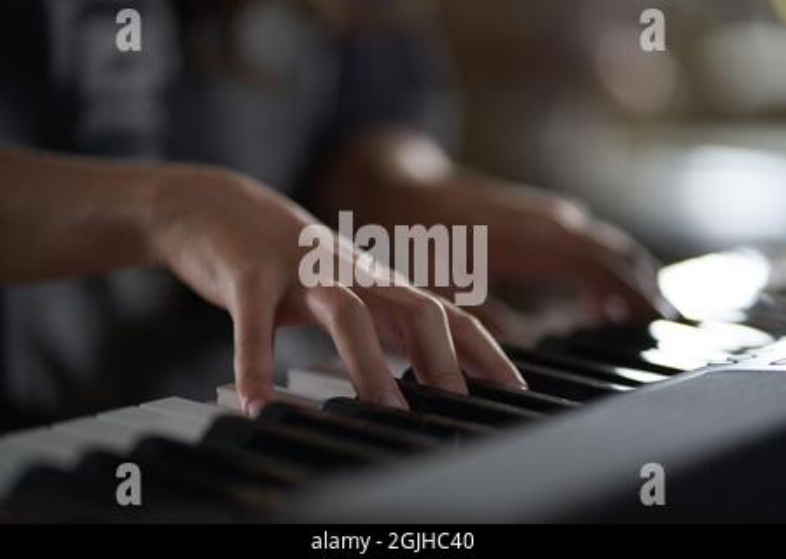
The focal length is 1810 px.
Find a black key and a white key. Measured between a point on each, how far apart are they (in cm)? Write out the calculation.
Black key: pixel (292, 444), depth ~ 71.5 cm
White key: pixel (156, 423), depth ~ 75.3 cm
Gap in the image plane ~ 5.9 cm
Depth gap = 75.3 - 71.5 = 3.8 cm
Distance = sqrt(gap in the image plane**2 + depth gap**2) = sqrt(5.9**2 + 3.8**2) = 7.0 cm
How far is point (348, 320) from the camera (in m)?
0.795
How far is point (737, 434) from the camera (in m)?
0.707
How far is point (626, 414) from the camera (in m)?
0.728
